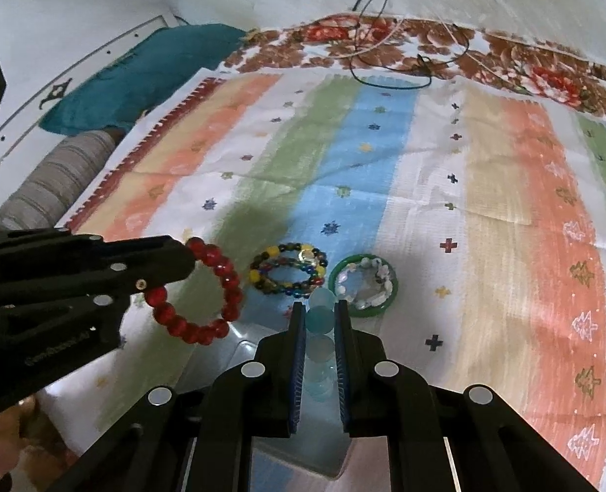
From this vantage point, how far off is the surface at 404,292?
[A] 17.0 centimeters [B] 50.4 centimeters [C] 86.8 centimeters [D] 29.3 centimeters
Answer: [D]
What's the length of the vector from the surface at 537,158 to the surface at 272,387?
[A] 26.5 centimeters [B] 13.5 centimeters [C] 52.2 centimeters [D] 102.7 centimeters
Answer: [C]
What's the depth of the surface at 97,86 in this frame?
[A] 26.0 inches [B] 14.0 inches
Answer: [A]
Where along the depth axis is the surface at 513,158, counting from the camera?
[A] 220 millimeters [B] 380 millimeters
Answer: [B]
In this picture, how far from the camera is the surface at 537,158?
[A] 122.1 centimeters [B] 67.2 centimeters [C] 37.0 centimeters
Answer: [C]
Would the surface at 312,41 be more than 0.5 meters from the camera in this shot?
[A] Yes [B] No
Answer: [A]
